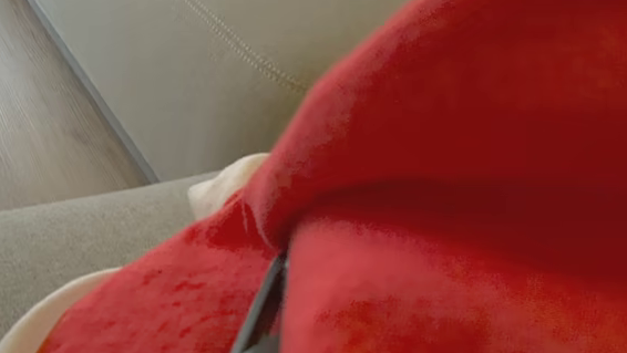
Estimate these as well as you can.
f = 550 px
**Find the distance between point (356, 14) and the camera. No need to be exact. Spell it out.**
fifty-six centimetres

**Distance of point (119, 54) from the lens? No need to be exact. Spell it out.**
seventy-one centimetres

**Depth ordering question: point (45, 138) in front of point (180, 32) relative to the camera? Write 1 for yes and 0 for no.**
0

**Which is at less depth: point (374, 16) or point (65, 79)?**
point (374, 16)

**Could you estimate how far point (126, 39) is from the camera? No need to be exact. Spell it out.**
sixty-eight centimetres

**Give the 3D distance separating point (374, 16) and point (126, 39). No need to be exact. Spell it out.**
thirty-two centimetres

